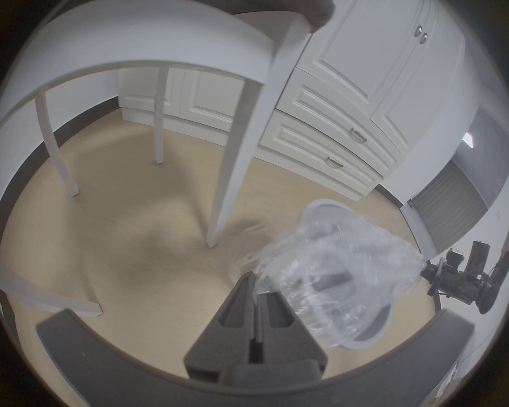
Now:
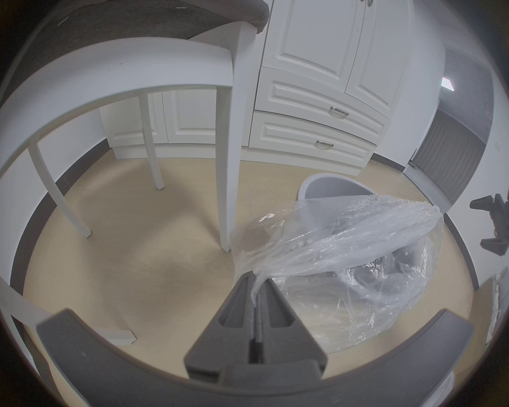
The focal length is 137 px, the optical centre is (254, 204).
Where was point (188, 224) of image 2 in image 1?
[178, 208]
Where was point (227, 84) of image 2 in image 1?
[261, 80]
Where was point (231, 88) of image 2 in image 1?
[262, 85]
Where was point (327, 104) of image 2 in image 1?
[349, 124]
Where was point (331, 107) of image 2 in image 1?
[352, 129]
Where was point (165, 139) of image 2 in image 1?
[177, 113]
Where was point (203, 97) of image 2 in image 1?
[227, 81]
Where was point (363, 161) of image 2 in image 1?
[366, 189]
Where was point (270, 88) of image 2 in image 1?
[298, 92]
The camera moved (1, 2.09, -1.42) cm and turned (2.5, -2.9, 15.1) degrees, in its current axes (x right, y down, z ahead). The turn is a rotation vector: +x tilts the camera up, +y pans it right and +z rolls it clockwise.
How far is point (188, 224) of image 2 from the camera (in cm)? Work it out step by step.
In image 1: (178, 208)
Lens distortion: too large to triangulate
Estimated depth ≈ 38.9 cm
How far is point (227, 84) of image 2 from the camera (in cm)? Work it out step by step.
In image 1: (261, 80)
Lens distortion: too large to triangulate
Estimated depth ≈ 10.3 cm
